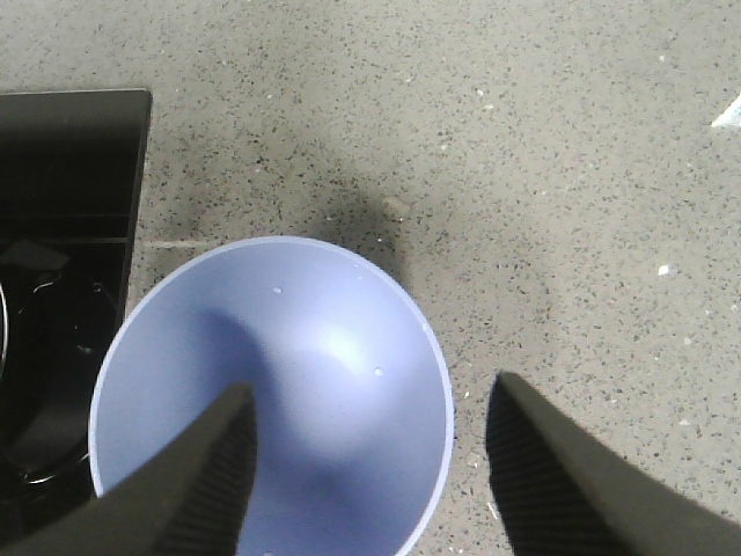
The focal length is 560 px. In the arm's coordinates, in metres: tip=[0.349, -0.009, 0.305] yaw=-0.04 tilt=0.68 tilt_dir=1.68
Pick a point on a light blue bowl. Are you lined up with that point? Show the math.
Light blue bowl: at (271, 395)
Where the gripper would land if lowered straight down: (415, 434)
Offset right in the picture ~ -0.076 m
Offset up in the picture ~ 0.023 m
Picture right, in the arm's axes = (cos(yaw), sin(yaw)) = (cos(-0.04), sin(-0.04)) = (0.999, -0.040)
Picture up, in the arm's axes = (-sin(yaw), cos(yaw)) = (0.040, 0.999)
Move = offset right * picture right + offset up * picture up = -0.076 * (0.999, -0.040) + 0.023 * (0.040, 0.999) = (-0.075, 0.026) m
Goal = tip + move = (0.349, -0.009) + (-0.075, 0.026) = (0.274, 0.017) m
Distance to move = sqrt((-0.075)**2 + 0.026**2) = 0.079 m
Lined up (within 0.02 m)? 0.079 >= 0.02, so no
